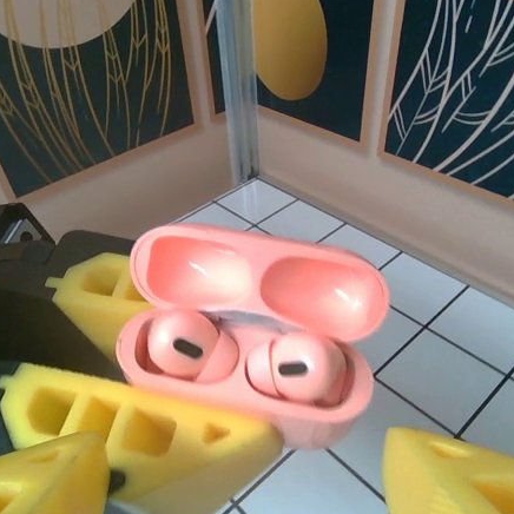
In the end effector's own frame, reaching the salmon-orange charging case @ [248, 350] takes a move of 0 centimeters right, 1 centimeter up and 2 centimeters forward.
